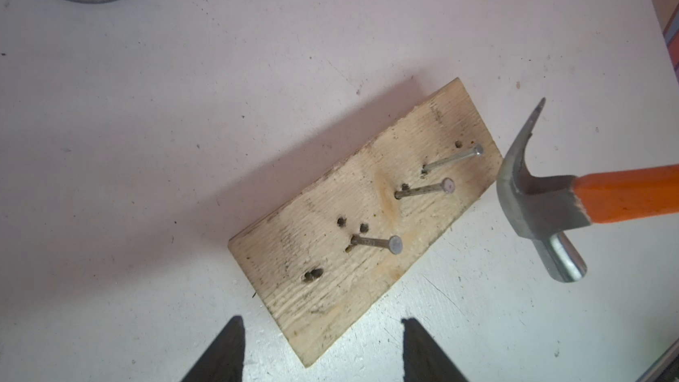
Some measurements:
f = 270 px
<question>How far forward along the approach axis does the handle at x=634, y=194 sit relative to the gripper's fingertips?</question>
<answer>About 5.7 cm, forward only.</answer>
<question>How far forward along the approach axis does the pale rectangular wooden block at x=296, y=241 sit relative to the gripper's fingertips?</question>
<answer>About 6.3 cm, forward only.</answer>
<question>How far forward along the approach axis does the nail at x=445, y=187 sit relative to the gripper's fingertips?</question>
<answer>About 8.4 cm, forward only.</answer>
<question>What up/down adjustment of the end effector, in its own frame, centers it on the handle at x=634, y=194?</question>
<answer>Approximately 2.0 cm up.</answer>
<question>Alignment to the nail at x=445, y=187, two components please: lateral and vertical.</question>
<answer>Shift 7.6 cm to the right and 0.9 cm up.</answer>
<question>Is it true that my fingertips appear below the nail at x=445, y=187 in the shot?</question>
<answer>Yes.</answer>
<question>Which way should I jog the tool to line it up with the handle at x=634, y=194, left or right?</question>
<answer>Right!</answer>
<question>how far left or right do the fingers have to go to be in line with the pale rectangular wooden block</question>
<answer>About 1.4 cm to the left.</answer>
